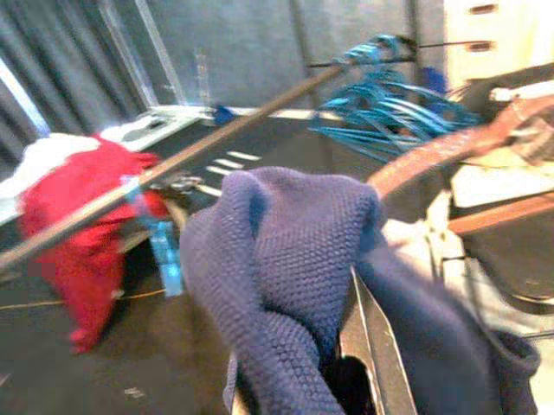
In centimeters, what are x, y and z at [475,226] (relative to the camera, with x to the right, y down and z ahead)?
(50.3, 5.3, 92.5)

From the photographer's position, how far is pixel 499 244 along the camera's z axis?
2.952 feet

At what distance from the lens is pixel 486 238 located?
0.920m

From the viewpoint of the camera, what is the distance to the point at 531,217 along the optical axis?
894 mm

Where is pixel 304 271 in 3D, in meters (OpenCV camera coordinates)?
(0.004, 0.013, 0.071)

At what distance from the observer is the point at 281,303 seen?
69mm

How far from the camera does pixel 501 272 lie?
2.871 ft

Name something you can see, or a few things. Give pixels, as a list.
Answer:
- knit (286, 250)

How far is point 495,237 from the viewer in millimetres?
910

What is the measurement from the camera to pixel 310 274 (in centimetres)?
7.1

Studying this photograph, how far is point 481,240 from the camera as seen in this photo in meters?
0.925
